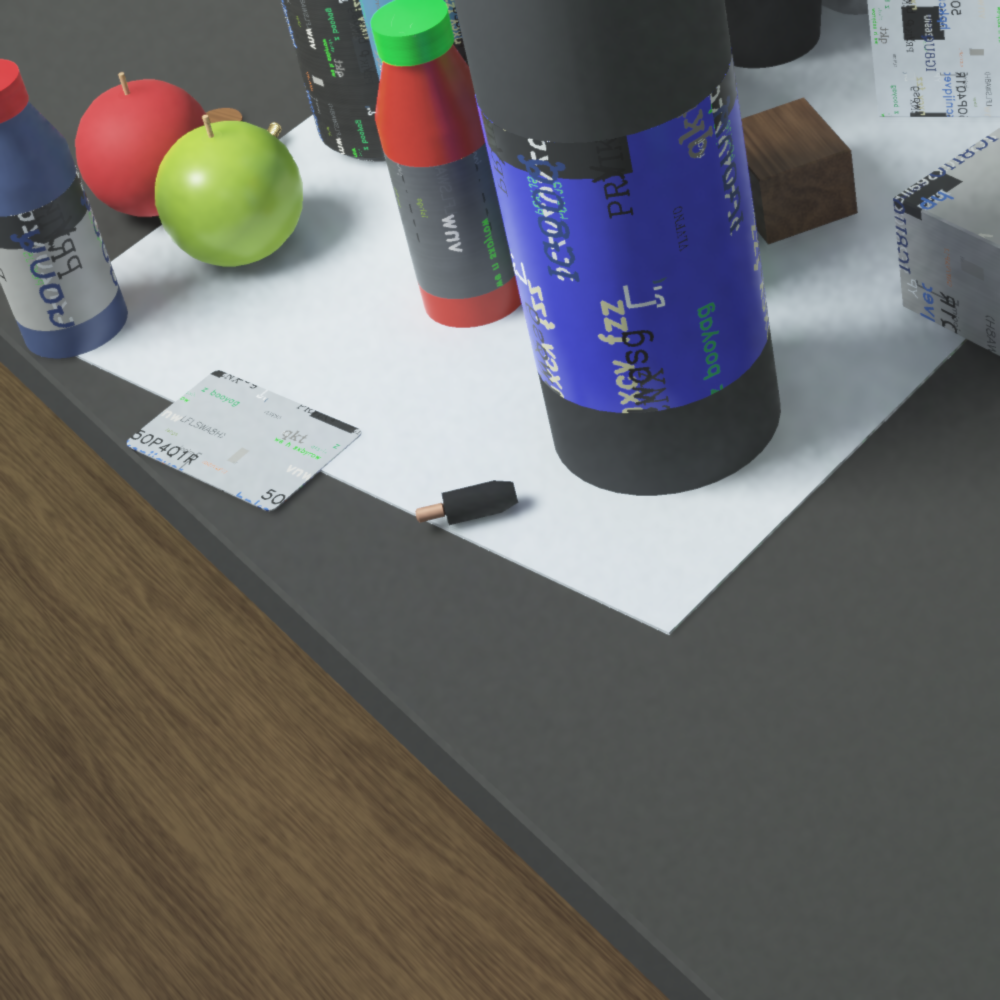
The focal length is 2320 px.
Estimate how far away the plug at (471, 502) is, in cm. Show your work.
True size ≈ 3.8 cm
Opposite edges: (416, 515), (515, 492)
Size in pixels = sqrt((515 - 416)^2 + (515 - 492)^2) = 102 px
Distance = focal length * true size / size in pixels = 2320 * 3.8 / 102 = 86.4 cm
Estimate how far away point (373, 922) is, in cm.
157.3
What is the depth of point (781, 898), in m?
0.708
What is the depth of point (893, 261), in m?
0.935
